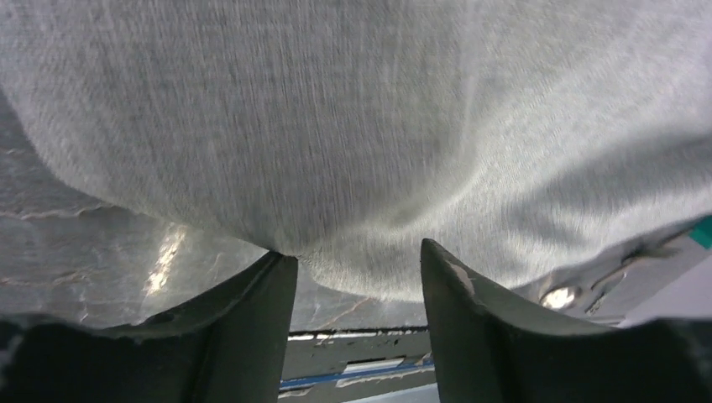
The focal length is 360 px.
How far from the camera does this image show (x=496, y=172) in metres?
0.178

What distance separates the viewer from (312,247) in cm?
14.3

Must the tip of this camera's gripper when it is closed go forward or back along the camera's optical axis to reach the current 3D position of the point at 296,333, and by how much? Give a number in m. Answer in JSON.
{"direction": "forward", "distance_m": 0.076}

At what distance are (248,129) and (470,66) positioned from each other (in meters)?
0.081

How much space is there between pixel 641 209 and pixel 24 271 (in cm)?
30.1

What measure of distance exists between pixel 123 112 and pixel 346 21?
0.066 metres

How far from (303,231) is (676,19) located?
0.571 feet

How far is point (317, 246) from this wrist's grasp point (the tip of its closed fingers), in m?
0.016

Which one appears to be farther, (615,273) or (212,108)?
(615,273)

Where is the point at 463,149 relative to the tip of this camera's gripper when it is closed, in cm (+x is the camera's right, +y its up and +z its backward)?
(4.4, 4.1, -0.2)

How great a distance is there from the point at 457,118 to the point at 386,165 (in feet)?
0.110

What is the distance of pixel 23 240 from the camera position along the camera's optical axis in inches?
4.49

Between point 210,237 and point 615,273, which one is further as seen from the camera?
point 615,273

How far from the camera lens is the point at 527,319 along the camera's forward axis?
0.071 meters

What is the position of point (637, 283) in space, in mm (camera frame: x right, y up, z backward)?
(396, -116, -515)

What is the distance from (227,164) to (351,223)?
5.2 cm

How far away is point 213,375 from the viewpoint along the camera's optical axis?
0.066 m

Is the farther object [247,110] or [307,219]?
[307,219]

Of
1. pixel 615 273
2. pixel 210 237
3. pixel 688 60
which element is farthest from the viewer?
pixel 615 273

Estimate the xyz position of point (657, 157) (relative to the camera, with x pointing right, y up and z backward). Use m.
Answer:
(0.176, 0.027, -0.214)

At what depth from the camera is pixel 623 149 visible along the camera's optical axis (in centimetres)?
19.9

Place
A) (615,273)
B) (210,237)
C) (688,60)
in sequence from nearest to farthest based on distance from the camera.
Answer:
(210,237) → (688,60) → (615,273)

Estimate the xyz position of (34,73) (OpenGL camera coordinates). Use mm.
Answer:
(-77, 31, -85)

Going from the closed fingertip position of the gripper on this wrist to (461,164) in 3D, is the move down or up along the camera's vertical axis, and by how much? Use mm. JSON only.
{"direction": "up", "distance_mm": 35}

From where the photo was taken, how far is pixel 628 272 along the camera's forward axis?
0.451 m

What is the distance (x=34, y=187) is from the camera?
104mm

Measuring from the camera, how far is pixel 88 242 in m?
0.123
